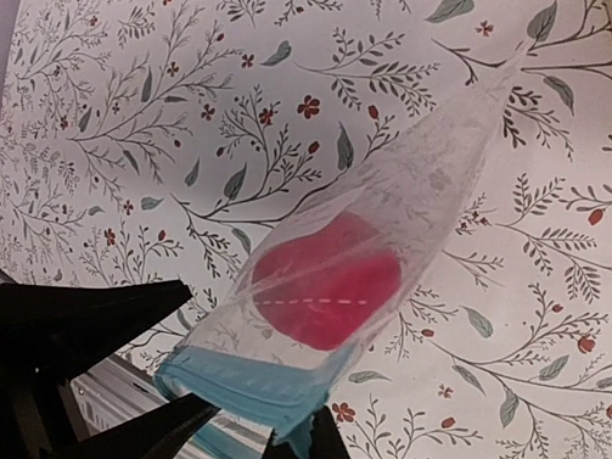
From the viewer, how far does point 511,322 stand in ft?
0.774

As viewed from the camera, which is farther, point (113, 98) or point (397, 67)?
point (113, 98)

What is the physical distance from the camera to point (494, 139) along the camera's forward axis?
0.230 meters

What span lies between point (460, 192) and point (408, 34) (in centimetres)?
10.9

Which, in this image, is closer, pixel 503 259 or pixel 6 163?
pixel 503 259

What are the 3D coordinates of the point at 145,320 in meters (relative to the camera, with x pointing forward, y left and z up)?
(0.167, 0.069, -0.040)

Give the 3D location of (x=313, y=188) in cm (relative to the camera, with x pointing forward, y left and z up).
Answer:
(29.0, -0.5, 2.9)

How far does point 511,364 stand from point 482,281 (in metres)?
0.060

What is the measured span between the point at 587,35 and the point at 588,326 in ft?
0.587

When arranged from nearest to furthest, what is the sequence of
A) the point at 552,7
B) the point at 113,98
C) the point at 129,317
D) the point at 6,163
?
the point at 129,317 < the point at 552,7 < the point at 113,98 < the point at 6,163

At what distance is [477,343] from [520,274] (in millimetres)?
53

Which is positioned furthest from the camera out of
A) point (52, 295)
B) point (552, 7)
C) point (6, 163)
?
point (6, 163)

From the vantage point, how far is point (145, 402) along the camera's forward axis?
405 mm

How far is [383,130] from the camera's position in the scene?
262mm

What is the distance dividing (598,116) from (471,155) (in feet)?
0.280

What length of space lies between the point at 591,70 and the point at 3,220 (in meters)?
0.744

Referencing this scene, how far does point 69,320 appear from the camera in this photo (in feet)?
0.443

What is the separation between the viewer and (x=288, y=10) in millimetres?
283

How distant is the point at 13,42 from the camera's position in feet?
1.645

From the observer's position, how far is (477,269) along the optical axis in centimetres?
24.4

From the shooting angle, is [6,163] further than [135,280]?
Yes

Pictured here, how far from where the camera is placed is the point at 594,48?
0.633 feet

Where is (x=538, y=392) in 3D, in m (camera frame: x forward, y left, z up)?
(0.230, -0.152, -0.109)
